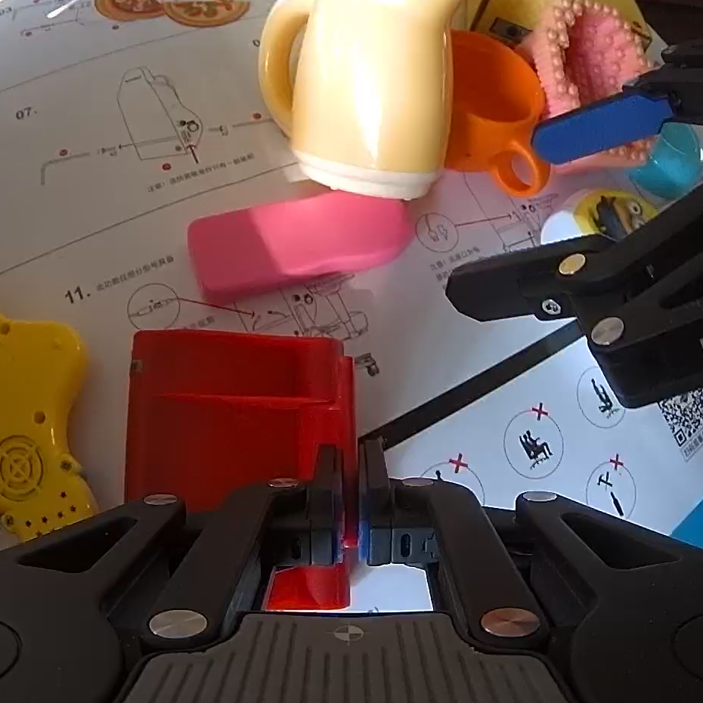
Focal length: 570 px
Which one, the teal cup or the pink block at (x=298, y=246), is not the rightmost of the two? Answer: the pink block
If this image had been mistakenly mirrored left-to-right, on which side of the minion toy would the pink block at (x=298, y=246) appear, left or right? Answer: right
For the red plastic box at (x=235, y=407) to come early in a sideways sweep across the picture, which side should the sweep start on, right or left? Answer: left
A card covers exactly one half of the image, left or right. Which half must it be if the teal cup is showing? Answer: left
